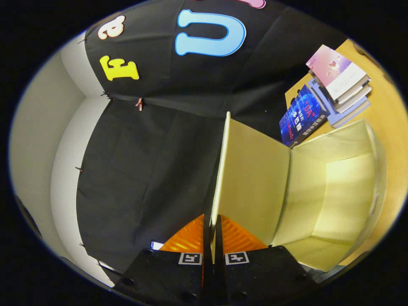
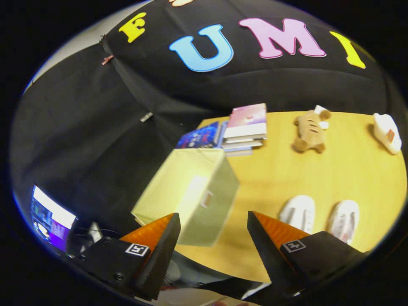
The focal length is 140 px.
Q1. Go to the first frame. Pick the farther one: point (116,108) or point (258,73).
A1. Farther: point (116,108)

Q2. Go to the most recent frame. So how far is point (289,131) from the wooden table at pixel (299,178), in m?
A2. My estimate is 0.262 metres.

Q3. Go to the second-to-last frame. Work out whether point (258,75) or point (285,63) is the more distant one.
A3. Point (258,75) is further.

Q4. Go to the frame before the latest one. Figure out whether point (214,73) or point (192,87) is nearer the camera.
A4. Point (214,73), it seems.

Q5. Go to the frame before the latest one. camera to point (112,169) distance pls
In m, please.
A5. Depth: 0.857 metres.

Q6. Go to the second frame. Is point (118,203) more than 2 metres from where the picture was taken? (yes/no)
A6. no

